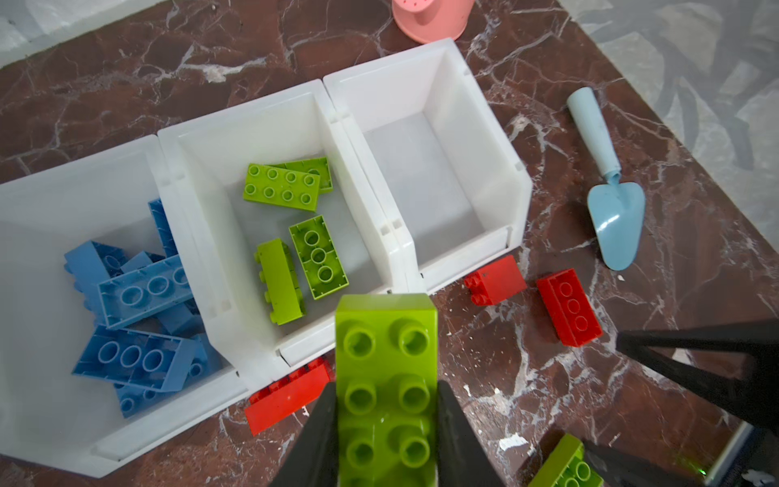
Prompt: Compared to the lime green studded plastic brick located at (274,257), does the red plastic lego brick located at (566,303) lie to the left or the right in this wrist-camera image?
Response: Right.

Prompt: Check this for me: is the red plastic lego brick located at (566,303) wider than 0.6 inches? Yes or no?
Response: Yes.

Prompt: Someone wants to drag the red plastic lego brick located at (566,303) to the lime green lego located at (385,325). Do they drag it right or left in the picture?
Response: Left.

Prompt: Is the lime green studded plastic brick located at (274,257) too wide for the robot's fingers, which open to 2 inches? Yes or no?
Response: No.

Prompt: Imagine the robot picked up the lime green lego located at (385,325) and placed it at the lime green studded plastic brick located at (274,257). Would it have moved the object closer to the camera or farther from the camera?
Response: Farther.

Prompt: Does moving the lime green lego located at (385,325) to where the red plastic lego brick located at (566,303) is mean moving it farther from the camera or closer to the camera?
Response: Farther.

